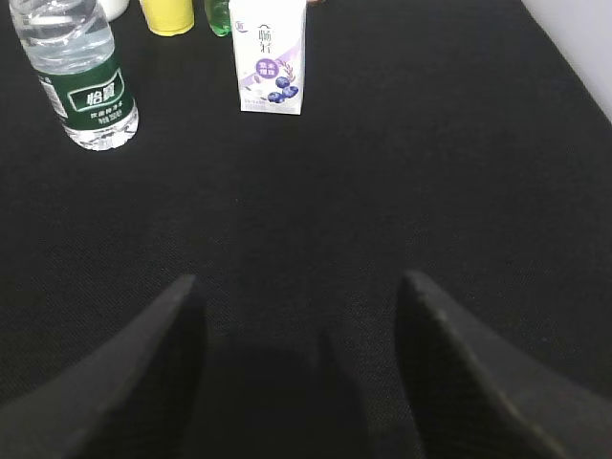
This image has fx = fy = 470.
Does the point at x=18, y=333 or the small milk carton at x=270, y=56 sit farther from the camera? The small milk carton at x=270, y=56.
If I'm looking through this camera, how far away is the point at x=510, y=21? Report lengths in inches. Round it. About 19 in.
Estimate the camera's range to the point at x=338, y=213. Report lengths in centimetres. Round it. About 32 cm.
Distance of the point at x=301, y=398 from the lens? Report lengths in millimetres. About 247 mm.
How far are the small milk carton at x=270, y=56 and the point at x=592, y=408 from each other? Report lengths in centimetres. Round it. About 33 cm.
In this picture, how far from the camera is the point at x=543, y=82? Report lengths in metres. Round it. About 0.42 m.
